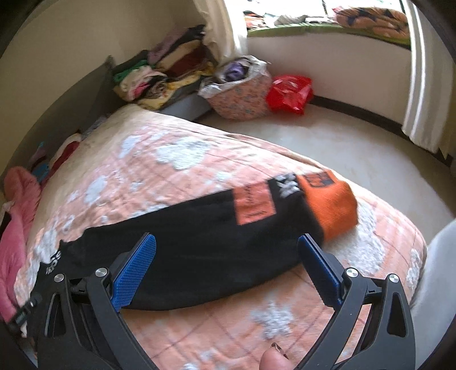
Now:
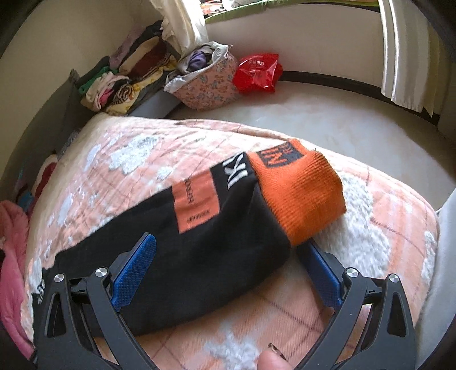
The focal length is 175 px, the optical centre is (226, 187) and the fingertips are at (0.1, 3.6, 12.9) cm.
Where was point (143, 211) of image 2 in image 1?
[203, 205]
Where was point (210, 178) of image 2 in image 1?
[267, 187]
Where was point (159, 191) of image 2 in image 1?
[219, 191]
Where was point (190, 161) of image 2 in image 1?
[247, 171]
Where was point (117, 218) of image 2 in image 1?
[172, 207]
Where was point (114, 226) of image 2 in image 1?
[170, 212]
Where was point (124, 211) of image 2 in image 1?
[181, 202]
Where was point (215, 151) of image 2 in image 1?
[267, 167]
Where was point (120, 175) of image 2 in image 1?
[171, 170]
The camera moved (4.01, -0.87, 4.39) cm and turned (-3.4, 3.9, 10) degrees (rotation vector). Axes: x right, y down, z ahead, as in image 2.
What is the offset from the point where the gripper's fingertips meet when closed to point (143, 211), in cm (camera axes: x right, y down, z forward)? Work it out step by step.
Same point in image 1: (203, 205)
Lens distortion: too large to triangulate
Depth ≈ 14.9 cm
Right of the camera ≈ -7.8 cm
Down from the camera ≈ 2.3 cm
Offset = (right, down, depth) − fingertips = (-7.8, 2.3, 14.9) − (0.1, 3.6, 12.9) = (-7.9, -1.3, 2.0) cm
If I closed now, would that point be between the fingertips? no
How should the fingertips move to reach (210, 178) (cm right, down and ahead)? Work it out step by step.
Same point in image 1: (267, 187)
Lens distortion: small
Corrected for the turn = (267, 187) rotated by (3.4, -3.9, -10) degrees = (253, 171)
Disparity in x = 253 − 210 = 43 px
Pixels from centre = 253 − 226 = 27 px
Depth = (focal length × move right − pixels from centre × move ahead) / disparity = (175 × 4.01 − 27 × 4.39) / 43 = (701.75 − 118.53) / 43 = 583.22 / 43 = 13.6 cm
Right of the camera = (x − centre x) × depth / focal length = (210 − 226) × 13.6 / 175 = -1.2 cm
Down from the camera = (y − centre y) × depth / focal length = (178 − 187) × 13.6 / 175 = -0.7 cm
Offset = (right, down, depth) − fingertips = (-1.2, -0.7, 13.6) − (0.1, 3.6, 12.9) = (-1.3, -4.3, 0.7) cm
If I closed now, would that point be between the fingertips? no
